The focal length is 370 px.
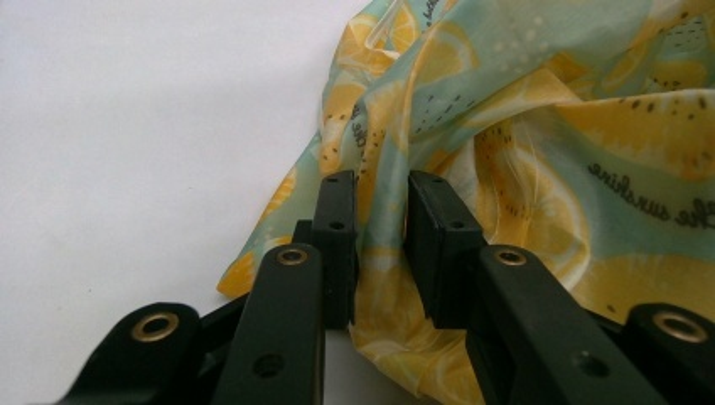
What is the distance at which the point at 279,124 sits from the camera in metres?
0.15

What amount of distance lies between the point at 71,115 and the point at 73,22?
6.2 cm

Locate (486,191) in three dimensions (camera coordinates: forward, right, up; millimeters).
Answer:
(125, 44, 4)

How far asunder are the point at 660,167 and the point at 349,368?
0.10m

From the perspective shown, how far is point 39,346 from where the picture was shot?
4.19 inches

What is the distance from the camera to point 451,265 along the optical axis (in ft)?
0.26

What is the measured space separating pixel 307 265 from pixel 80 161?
12.1 centimetres

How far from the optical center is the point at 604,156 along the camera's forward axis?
108 millimetres

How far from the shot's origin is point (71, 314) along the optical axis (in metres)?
0.11

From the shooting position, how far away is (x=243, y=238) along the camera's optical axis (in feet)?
0.42

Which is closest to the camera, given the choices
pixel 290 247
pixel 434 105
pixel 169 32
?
pixel 290 247

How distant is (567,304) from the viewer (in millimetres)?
60

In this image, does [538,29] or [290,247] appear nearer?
[290,247]

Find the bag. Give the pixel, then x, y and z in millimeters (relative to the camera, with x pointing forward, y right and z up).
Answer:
(538, 152), at (119, 59, 16)

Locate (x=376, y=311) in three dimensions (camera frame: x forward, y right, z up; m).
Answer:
(0.092, 0.005, -0.027)

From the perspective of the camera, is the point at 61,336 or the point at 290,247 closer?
the point at 290,247

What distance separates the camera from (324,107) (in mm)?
151

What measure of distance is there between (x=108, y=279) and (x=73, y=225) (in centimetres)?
2.6
